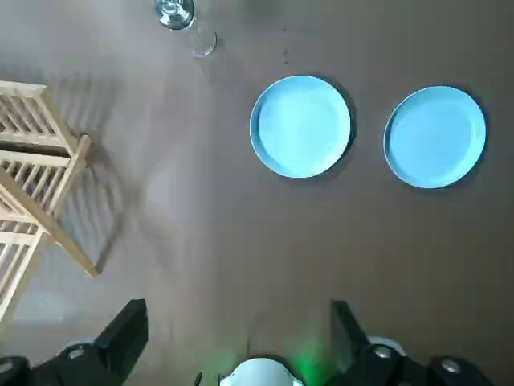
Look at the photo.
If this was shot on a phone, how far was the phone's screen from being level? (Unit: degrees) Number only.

12

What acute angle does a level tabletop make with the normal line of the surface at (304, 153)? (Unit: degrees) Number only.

89

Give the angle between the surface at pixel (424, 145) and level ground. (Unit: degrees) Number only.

1

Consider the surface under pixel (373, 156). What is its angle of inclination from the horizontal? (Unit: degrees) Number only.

0

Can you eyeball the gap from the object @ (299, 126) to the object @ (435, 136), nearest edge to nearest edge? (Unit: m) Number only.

0.066

